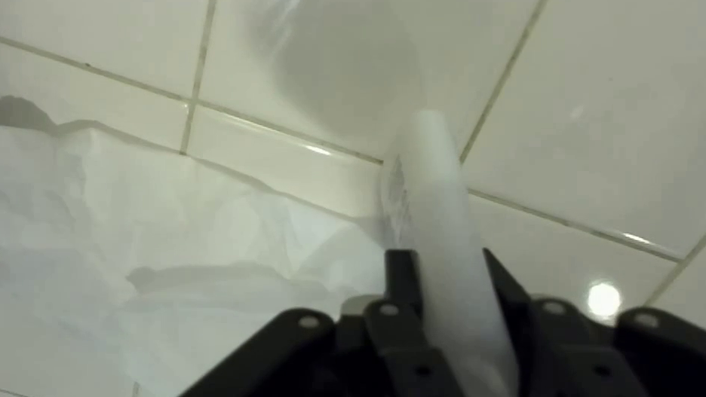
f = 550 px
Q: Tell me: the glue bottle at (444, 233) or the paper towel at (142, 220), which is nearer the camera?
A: glue bottle
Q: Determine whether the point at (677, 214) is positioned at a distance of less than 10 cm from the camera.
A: nope
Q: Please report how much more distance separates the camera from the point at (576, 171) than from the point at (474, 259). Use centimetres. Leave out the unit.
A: 9
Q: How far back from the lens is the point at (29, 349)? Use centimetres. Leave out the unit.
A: 30
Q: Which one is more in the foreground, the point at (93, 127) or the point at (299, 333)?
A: point at (299, 333)
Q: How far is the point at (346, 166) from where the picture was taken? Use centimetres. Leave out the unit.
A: 23
